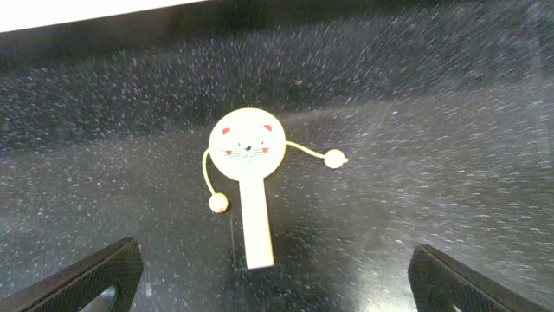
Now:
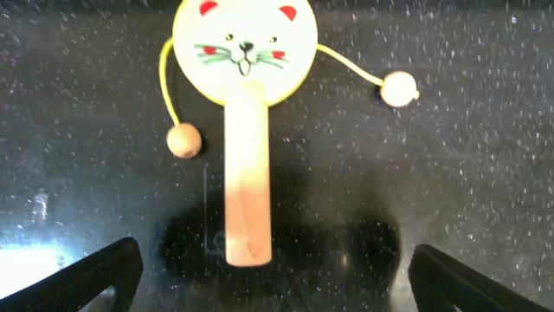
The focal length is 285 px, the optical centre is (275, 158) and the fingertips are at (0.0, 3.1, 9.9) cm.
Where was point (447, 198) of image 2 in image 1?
[378, 218]
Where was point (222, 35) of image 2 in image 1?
[234, 144]
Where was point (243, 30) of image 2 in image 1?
[245, 140]
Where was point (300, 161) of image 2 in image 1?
[286, 207]
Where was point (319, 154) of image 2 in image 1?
[297, 202]
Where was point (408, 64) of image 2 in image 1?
[340, 144]
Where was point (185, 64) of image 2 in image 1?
[216, 161]
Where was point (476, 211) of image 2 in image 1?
[398, 224]
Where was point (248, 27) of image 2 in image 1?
[248, 137]
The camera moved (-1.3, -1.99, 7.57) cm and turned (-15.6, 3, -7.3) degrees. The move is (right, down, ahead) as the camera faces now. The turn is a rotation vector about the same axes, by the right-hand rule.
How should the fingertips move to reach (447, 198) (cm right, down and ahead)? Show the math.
Same point in image 1: (378, 218)
Lens distortion: small
Corrected for the turn = (378, 218) rotated by (15.6, -3, 7.3) degrees = (356, 150)
Shift in x = 356 - 447 = -91 px
Pixels from centre = 356 - 275 = 81 px
Depth = (focal length × move right - pixels from centre × move ahead) / shift = (285 × (-1.3) - 81 × 7.57) / (-91) = (-370.5 - 613.17) / (-91) = -983.67 / (-91) = 10.8 cm
Right of the camera = (x - centre x) × depth / focal length = (447 - 275) × 10.8 / 285 = 6.5 cm
Down from the camera = (y - centre y) × depth / focal length = (198 - 158) × 10.8 / 285 = 1.5 cm
Offset = (right, down, depth) - fingertips = (6.5, 1.5, 10.8) - (0.0, 3.1, 9.9) = (6.5, -1.6, 0.9) cm
Would closing now pinch that exact spot? no
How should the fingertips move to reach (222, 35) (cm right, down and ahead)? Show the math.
Same point in image 1: (234, 144)
Lens distortion: small
Corrected for the turn = (234, 144) rotated by (15.6, -3, 7.3) degrees = (223, 56)
Shift in y = 56 - 35 = 21 px
Pixels from centre = 56 - 158 = -102 px
Depth = (focal length × move down - pixels from centre × move ahead) / shift = (285 × (-1.99) - (-102) × 7.57) / 21 = (-567.15 - (-772.14)) / 21 = 204.99 / 21 = 9.8 cm
Right of the camera = (x - centre x) × depth / focal length = (222 - 275) × 9.8 / 285 = -1.8 cm
Down from the camera = (y - centre y) × depth / focal length = (35 - 158) × 9.8 / 285 = -4.2 cm
Offset = (right, down, depth) - fingertips = (-1.8, -4.2, 9.8) - (0.0, 3.1, 9.9) = (-1.8, -7.3, -0.1) cm
Would closing now pinch that exact spot? no
